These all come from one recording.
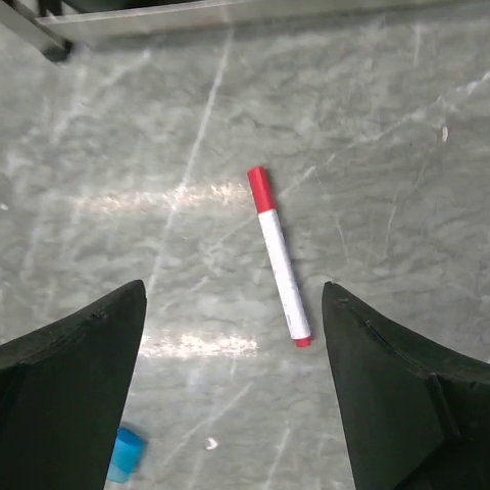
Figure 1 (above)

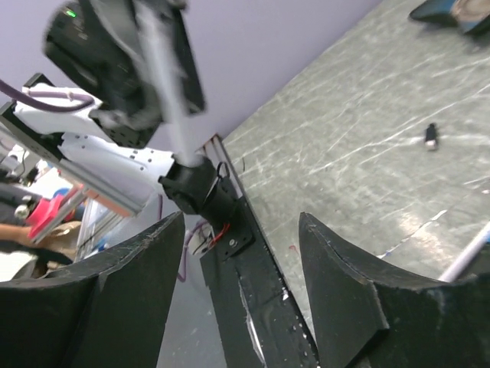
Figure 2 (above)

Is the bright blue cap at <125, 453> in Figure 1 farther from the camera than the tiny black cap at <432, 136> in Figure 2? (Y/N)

N

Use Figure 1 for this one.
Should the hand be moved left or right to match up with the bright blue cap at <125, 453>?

left

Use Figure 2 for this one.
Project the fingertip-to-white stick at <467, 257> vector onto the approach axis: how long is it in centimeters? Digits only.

5.7

